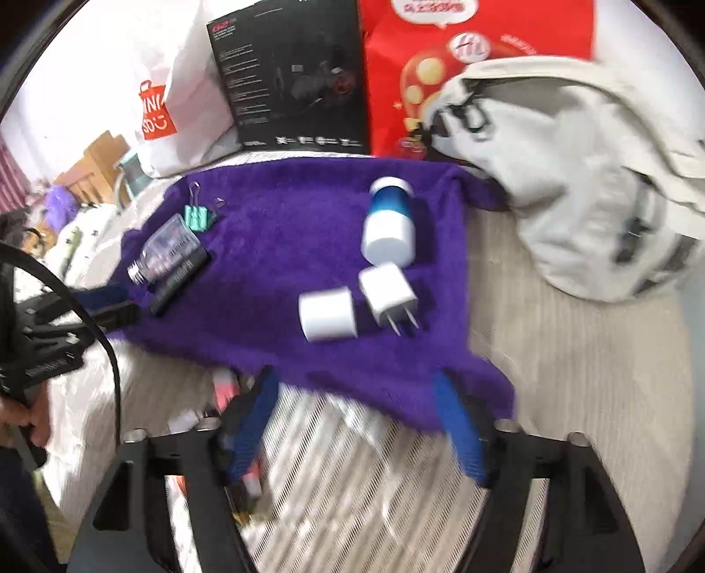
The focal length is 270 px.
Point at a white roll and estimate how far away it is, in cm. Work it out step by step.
Location: (328, 314)
Edge pixels: (299, 319), (353, 311)
Size in pixels = sqrt((353 - 299)^2 + (319 - 311)^2) = 55 px
True size: about 3.3 cm
Depth = focal length * true size / size in pixels = 270 * 3.3 / 55 = 16.2 cm
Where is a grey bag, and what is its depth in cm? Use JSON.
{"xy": [573, 176], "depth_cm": 11.9}
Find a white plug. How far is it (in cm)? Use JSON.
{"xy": [388, 291], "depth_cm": 16.5}
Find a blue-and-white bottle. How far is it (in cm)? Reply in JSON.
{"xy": [390, 225], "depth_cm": 18.2}
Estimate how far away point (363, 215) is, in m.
0.238
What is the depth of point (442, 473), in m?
0.131
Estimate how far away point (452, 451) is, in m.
0.138
